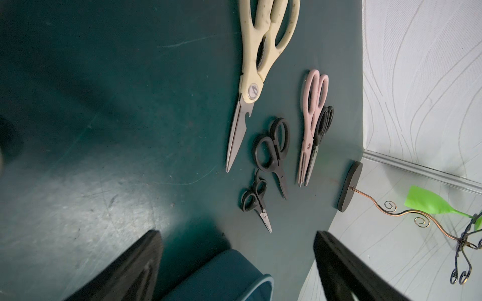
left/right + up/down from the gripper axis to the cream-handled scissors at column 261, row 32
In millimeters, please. right: 21, then up: 106
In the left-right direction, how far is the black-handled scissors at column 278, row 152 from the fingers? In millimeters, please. right: 56
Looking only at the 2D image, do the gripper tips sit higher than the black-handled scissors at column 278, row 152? no
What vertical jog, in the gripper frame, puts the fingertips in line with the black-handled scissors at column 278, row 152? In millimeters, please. down: 26
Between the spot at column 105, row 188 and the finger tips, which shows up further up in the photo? the spot at column 105, row 188
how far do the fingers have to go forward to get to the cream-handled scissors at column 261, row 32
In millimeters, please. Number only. 122
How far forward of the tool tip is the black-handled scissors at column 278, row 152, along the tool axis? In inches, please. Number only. 5.8
